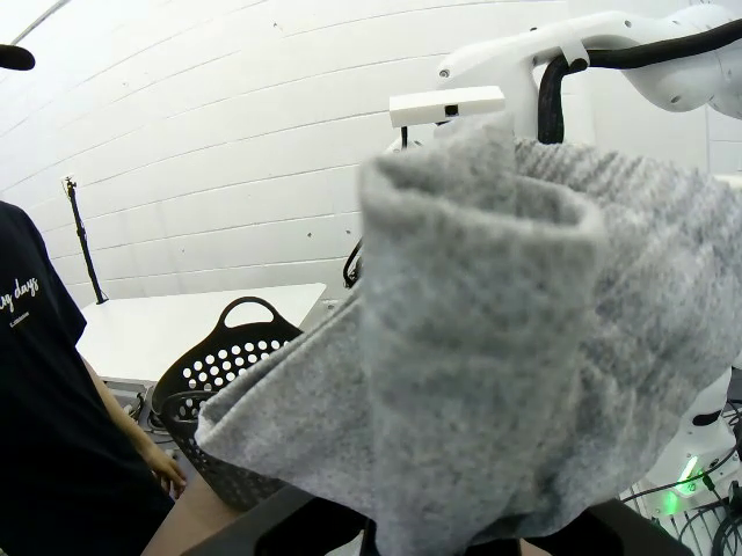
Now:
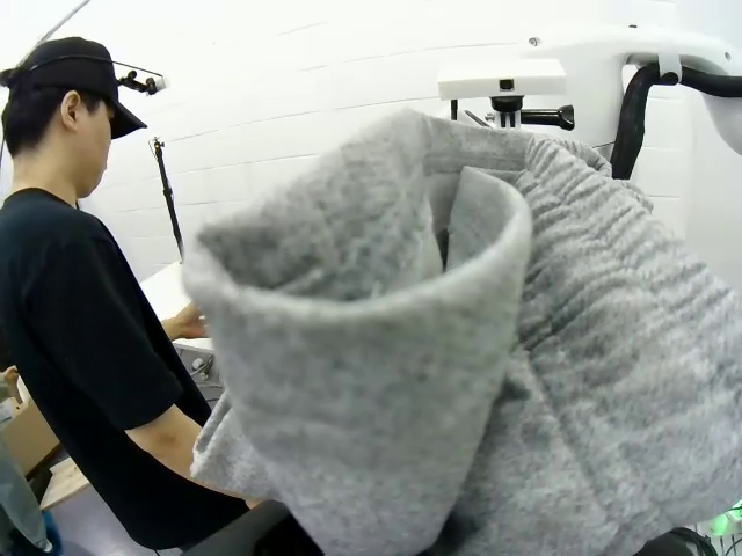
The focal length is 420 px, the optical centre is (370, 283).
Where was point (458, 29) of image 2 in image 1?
[352, 52]
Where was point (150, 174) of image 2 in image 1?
[69, 219]
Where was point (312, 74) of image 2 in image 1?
[215, 108]
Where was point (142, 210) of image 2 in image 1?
[63, 256]
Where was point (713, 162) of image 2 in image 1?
[620, 152]
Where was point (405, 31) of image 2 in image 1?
[301, 59]
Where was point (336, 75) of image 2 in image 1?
[237, 108]
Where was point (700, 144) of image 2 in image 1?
[604, 136]
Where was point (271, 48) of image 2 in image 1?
[177, 85]
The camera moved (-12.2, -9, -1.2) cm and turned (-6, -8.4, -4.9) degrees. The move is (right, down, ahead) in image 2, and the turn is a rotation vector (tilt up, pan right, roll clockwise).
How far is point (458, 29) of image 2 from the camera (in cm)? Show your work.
Same point in image 1: (352, 52)
Lens distortion: too large to triangulate
Depth by eye ≈ 145.2 cm
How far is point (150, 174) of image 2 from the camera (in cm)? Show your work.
Same point in image 1: (69, 219)
Lens distortion: too large to triangulate
Depth by eye ≈ 226.7 cm
